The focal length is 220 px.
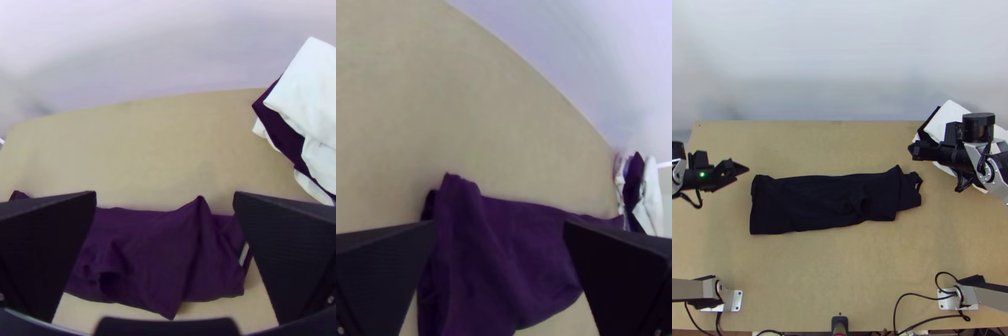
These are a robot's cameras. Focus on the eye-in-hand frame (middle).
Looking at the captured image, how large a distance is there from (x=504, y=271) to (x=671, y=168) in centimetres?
122.8

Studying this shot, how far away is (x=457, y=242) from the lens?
0.224 metres

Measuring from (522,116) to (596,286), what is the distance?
31.2cm

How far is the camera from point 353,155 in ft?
0.539

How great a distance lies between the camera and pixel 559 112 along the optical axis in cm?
45.3

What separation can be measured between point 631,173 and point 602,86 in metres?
0.298

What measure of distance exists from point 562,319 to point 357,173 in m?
0.438

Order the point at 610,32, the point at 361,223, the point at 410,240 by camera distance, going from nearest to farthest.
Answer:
the point at 410,240 < the point at 361,223 < the point at 610,32

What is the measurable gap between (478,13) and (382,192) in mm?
395

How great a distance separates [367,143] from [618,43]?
520 mm

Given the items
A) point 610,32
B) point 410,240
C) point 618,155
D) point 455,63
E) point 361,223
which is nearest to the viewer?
point 410,240

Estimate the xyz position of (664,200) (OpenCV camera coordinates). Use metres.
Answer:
(1.499, 0.293, 1.588)

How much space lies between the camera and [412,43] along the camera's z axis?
223 millimetres

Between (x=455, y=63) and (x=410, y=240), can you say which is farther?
(x=455, y=63)

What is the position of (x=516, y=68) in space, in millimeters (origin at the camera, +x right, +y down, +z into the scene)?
(24, -184, 368)

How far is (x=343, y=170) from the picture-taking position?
0.511 feet

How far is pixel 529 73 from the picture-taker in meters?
0.397

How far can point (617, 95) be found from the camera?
1.834 ft

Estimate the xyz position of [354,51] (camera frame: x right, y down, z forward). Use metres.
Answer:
(-0.163, -0.129, 0.168)

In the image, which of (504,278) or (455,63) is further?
(455,63)

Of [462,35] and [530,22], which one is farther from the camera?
[530,22]

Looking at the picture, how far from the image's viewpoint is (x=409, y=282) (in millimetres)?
74

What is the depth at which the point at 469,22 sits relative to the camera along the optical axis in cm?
30.1
